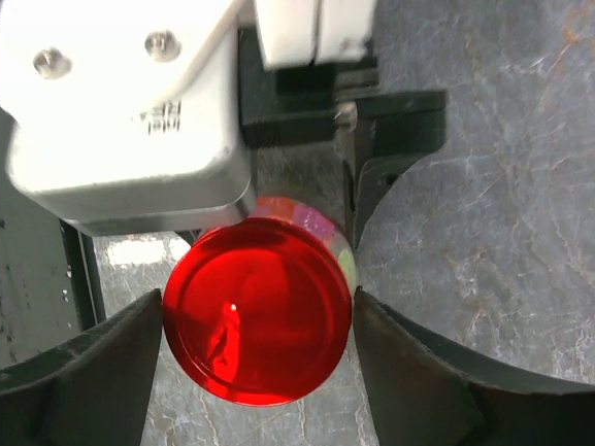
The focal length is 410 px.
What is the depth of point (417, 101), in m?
0.112
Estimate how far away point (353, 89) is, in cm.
11.8
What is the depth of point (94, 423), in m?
0.089
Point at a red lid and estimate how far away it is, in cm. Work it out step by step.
Position in the image: (259, 304)
Opposite edges: (170, 344), (345, 283)
Apparent size = sqrt((345 - 170)^2 + (344 - 283)^2) = 185 px
Actual size: about 6.3 cm
Distance = focal length * actual size / apparent size = 410 * 6.3 / 185 = 14.0 cm
